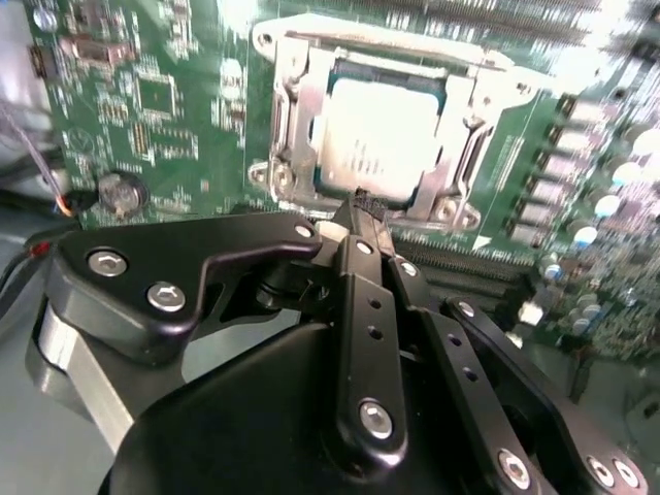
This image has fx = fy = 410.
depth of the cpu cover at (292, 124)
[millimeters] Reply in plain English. Looking through the camera, the cpu cover at (292, 124) is about 158 mm away.
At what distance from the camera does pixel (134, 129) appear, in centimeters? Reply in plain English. The estimated depth of pixel (134, 129) from the camera is 18 cm.
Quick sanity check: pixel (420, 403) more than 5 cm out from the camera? yes
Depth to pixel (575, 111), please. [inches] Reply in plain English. Pixel (575, 111) sits 5 in from the camera.
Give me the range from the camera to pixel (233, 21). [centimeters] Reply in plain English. In this image, the depth of pixel (233, 21) is roughly 15 cm.
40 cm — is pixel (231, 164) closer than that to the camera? yes
